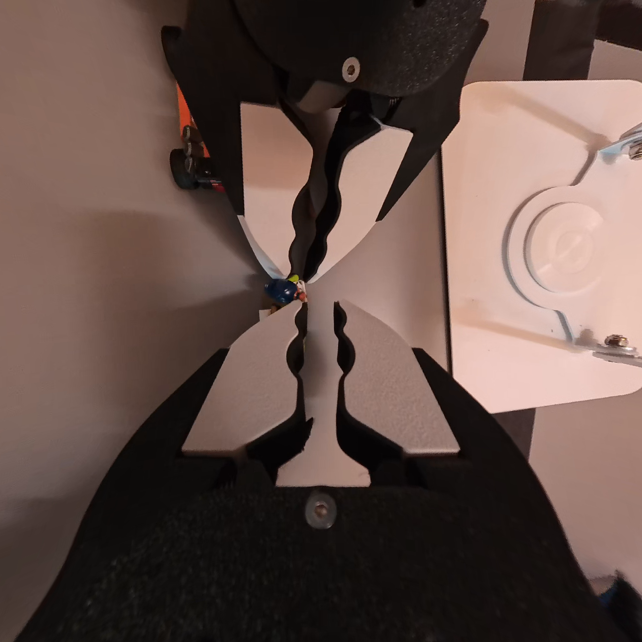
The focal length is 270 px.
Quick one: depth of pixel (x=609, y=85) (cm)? About 18.8 cm.
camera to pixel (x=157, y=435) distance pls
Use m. Maybe 0.067 m.
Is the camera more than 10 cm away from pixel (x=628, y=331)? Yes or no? Yes.
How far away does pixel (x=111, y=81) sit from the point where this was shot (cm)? About 16.1 cm.
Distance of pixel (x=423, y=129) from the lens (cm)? Somewhere near 10.5 cm.
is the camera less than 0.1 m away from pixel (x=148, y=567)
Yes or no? Yes.
